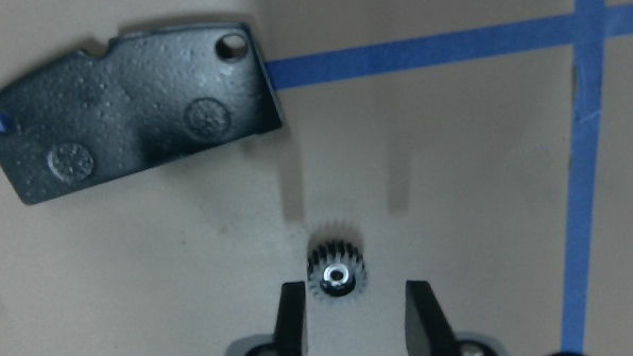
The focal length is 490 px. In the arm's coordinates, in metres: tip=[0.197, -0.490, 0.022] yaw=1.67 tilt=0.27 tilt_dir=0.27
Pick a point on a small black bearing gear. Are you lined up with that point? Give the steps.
Small black bearing gear: pixel (336, 274)
Going straight down, the gripper lands at: (347, 264)
Gap right in the image ≈ -0.003 m
Gap up in the image ≈ -0.005 m
Image right, in the arm's axes = (cos(yaw), sin(yaw)) = (cos(1.67), sin(1.67)) = (-0.099, 0.995)
Image up, in the arm's axes = (-sin(yaw), cos(yaw)) = (-0.995, -0.099)
Move = gap right × image right + gap up × image up = -0.003 × (-0.099, 0.995) + (-0.005) × (-0.995, -0.099) = (0.005, -0.002) m
New position = tip + move = (0.197, -0.490) + (0.005, -0.002) = (0.202, -0.492) m
Distance to move = √(0.005² + (-0.002)²) = 0.005 m
Lined up (within 0.02 m)? 0.005 < 0.02, so yes
